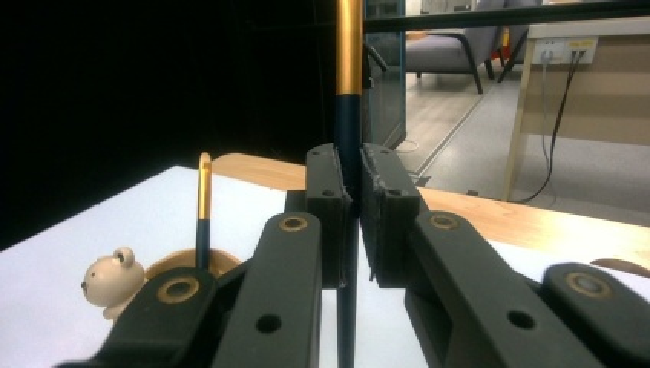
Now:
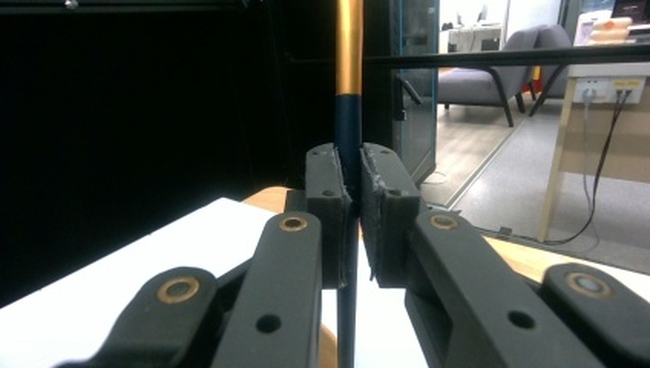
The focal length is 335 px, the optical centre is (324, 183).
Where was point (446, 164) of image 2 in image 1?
[417, 132]
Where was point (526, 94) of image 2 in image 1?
[495, 61]
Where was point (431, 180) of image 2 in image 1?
[402, 148]
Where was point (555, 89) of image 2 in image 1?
[521, 54]
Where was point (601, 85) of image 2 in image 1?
[558, 46]
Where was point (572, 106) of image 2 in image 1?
[531, 68]
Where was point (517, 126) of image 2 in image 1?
[486, 93]
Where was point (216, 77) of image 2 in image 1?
[175, 47]
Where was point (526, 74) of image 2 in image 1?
[495, 40]
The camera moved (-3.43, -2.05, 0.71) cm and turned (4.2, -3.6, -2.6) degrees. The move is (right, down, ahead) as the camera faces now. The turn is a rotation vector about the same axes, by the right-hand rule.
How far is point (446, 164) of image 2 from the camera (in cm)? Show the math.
Same point in image 1: (417, 132)
Lens distortion: small
Corrected for the turn = (417, 132) rotated by (-4.2, 3.6, 2.6) degrees = (441, 161)
Shift in x = 441 - 446 = -5 px, too small to triangulate
Estimated depth ≈ 233.5 cm
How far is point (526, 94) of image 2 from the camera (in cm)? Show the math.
Same point in image 1: (495, 61)
Lens distortion: small
Corrected for the turn = (495, 61) rotated by (-4.2, 3.6, 2.6) degrees = (523, 93)
Shift in x = 523 - 526 = -3 px, too small to triangulate
Estimated depth ≈ 359.4 cm
